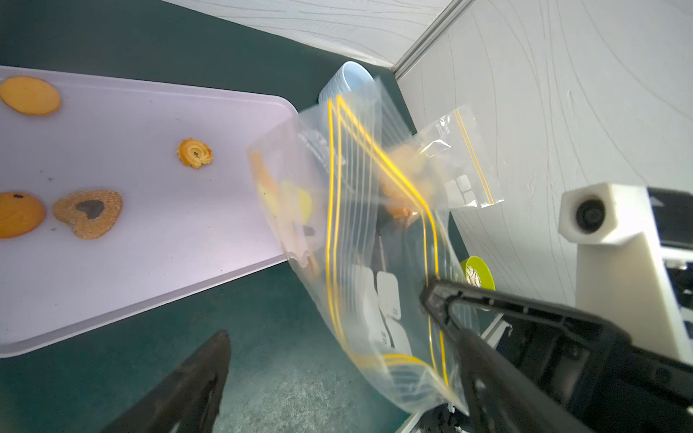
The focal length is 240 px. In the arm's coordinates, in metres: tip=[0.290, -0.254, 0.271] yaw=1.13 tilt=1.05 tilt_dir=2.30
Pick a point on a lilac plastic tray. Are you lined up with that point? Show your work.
Lilac plastic tray: at (168, 244)
Spot straight below the gripper: (221, 339)
Gap right in the picture: about -0.077 m
Gap up in the picture: about 0.095 m
Picture right, in the arm's axes = (cos(yaw), sin(yaw)) = (cos(1.13), sin(1.13)) = (0.427, 0.904)
Picture up, in the arm's axes = (-sin(yaw), cos(yaw)) = (-0.904, 0.427)
Move = gap right * picture right + gap up * picture up = -0.077 * (0.427, 0.904) + 0.095 * (-0.904, 0.427) = (-0.119, -0.029) m
Goal = tip + move = (0.290, -0.254) + (-0.119, -0.029) = (0.171, -0.283) m
Distance to move = sqrt((-0.119)^2 + (-0.029)^2) = 0.122 m
Lined up (within 0.02 m)? 0.122 >= 0.02, so no
